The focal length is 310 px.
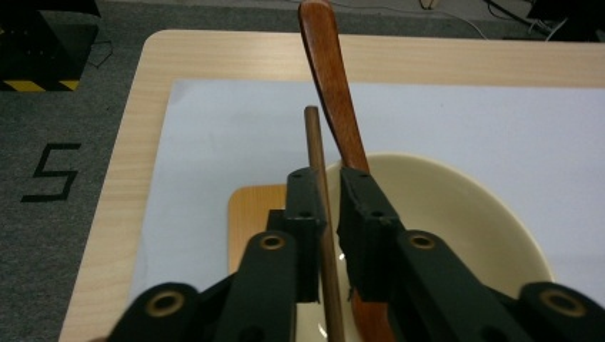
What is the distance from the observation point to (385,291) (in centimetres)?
8.1

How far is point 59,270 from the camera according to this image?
2.536 ft

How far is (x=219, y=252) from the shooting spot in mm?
190

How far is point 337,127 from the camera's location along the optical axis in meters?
0.143

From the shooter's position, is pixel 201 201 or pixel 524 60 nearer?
pixel 201 201

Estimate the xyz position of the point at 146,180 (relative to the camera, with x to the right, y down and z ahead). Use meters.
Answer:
(-0.117, 0.006, 0.232)

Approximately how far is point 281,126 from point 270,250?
0.601 ft

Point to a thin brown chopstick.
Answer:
(311,143)

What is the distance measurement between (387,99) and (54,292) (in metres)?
0.901

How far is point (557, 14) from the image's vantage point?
1.279 meters

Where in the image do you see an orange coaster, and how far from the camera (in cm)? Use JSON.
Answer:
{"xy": [254, 207], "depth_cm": 20.3}

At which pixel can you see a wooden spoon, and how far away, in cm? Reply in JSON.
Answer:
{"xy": [331, 86], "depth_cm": 14.1}

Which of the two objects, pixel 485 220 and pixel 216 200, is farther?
pixel 216 200

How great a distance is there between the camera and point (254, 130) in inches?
9.46

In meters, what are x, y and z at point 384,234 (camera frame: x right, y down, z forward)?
(0.021, 0.016, 0.078)

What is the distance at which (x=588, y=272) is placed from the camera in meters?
0.204

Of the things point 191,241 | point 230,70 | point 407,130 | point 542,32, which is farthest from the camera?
point 542,32

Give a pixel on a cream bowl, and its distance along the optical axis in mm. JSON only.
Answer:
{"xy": [457, 214], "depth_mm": 160}

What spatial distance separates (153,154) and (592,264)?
32.4cm

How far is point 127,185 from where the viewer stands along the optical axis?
0.749ft

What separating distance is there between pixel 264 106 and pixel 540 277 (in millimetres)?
206
